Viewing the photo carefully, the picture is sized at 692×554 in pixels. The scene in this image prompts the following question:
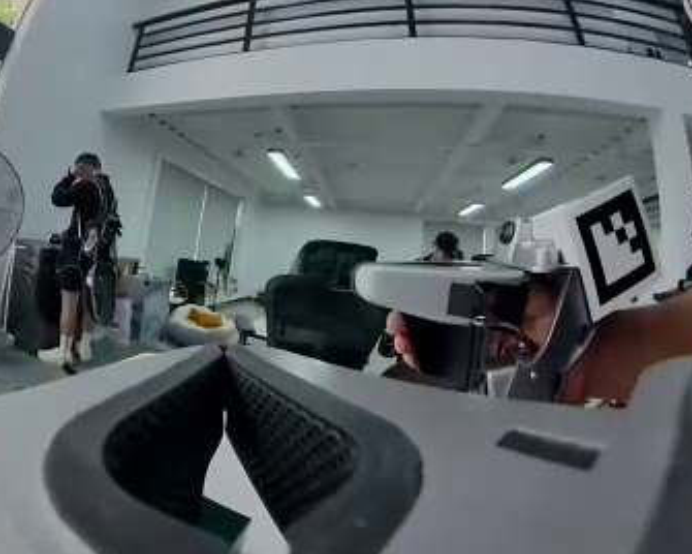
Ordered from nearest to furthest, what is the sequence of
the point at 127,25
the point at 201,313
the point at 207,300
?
1. the point at 127,25
2. the point at 201,313
3. the point at 207,300

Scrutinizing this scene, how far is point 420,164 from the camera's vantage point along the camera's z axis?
4681 millimetres

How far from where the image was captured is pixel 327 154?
445.5 cm

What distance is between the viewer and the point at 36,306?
1.61 m

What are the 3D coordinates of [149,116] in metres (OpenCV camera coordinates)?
(-2.539, -2.114, 3.213)

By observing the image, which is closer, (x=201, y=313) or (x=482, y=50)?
(x=482, y=50)

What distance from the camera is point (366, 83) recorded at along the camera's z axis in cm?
223.2

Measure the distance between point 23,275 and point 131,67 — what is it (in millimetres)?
2855

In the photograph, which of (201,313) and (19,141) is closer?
(19,141)

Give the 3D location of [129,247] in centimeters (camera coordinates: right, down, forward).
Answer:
(-281.6, -27.8, 346.5)

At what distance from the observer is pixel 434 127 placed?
11.135 ft

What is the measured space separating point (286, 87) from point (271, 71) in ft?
0.77

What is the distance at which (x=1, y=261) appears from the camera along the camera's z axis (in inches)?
60.93

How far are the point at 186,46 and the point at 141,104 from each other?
3.077ft

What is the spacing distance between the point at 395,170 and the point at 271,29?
9.914ft

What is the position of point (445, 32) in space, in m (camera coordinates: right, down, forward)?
(1.063, -2.055, 2.373)

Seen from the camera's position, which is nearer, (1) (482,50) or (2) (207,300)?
(1) (482,50)

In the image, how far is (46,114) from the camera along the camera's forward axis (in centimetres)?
172.9

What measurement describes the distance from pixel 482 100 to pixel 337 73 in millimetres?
1194

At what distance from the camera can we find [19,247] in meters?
1.50

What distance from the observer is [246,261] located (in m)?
6.65

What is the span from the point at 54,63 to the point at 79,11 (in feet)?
2.43

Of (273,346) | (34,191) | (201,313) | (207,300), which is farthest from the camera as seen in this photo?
(207,300)
